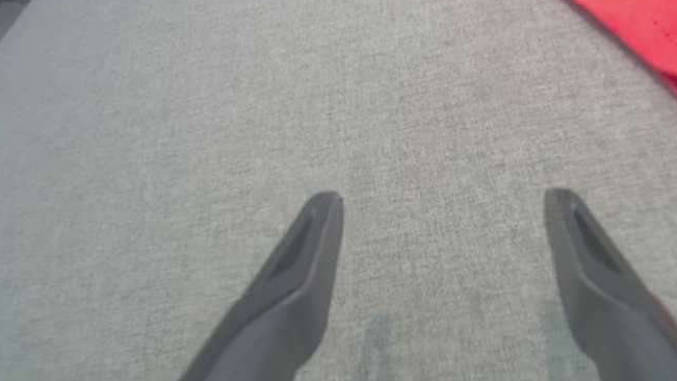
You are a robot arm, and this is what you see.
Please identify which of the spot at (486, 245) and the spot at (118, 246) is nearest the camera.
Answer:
The spot at (486, 245) is nearer the lens.
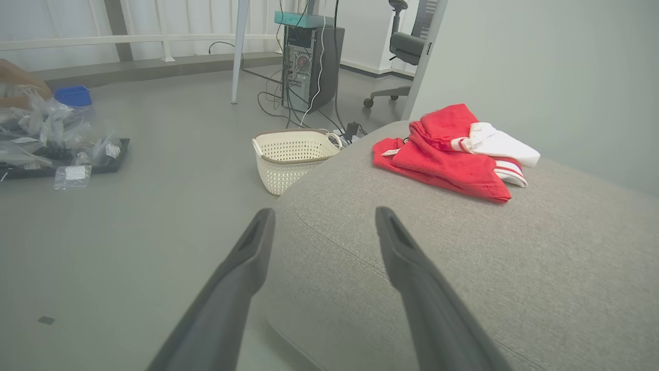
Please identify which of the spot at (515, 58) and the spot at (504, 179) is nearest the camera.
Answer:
The spot at (504, 179) is nearer the lens.
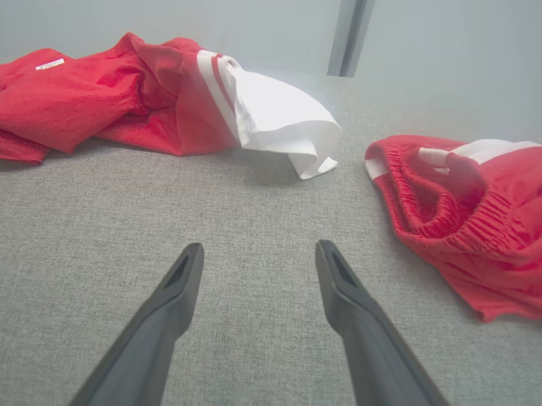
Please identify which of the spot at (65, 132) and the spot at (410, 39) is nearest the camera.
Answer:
The spot at (65, 132) is nearer the lens.
